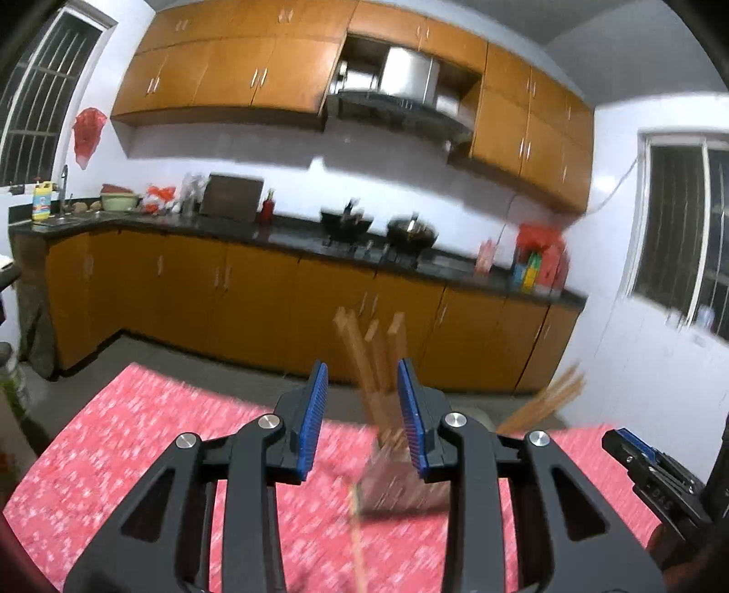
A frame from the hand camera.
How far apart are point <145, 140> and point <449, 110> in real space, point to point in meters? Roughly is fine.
2.4 m

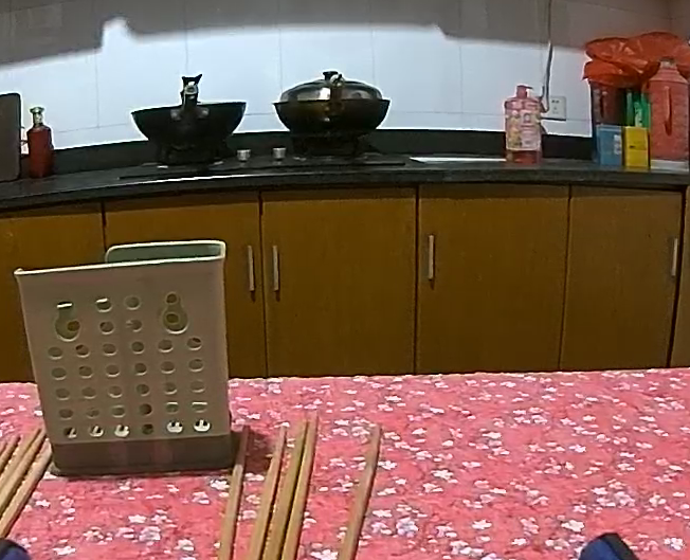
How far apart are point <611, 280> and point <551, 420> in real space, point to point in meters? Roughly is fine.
1.3 m

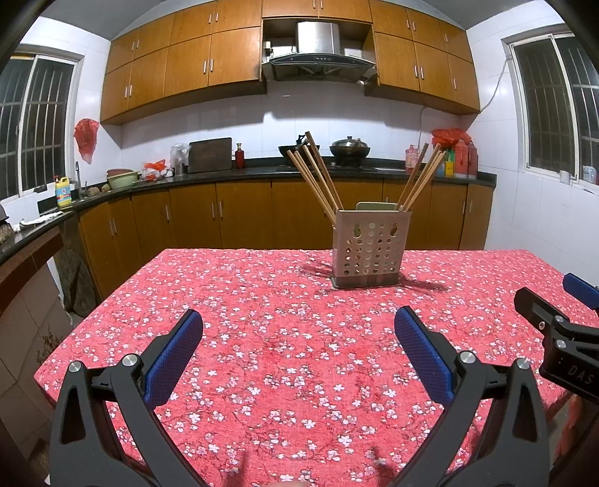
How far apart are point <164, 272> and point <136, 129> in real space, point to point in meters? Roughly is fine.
2.3 m

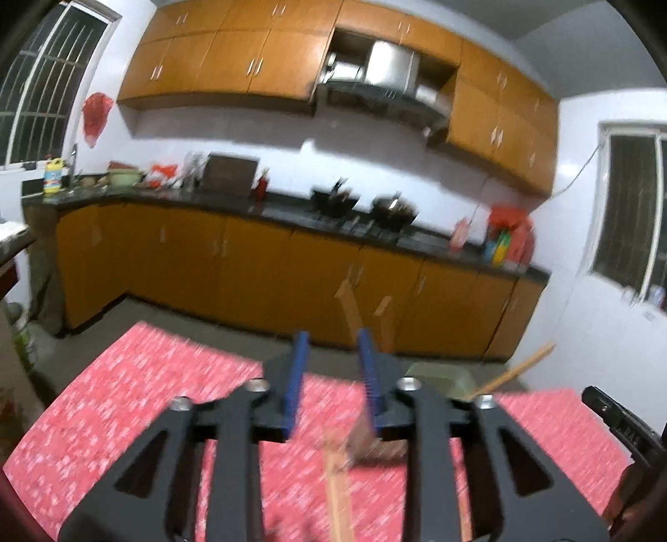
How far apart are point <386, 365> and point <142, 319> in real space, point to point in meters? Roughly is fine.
1.7 m

